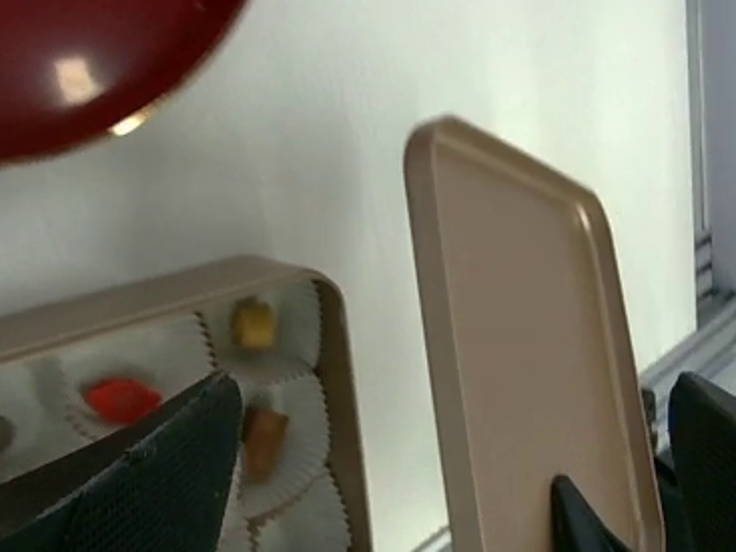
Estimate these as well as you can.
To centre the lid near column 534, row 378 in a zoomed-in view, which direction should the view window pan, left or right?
right
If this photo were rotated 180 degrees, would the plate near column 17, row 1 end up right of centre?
yes
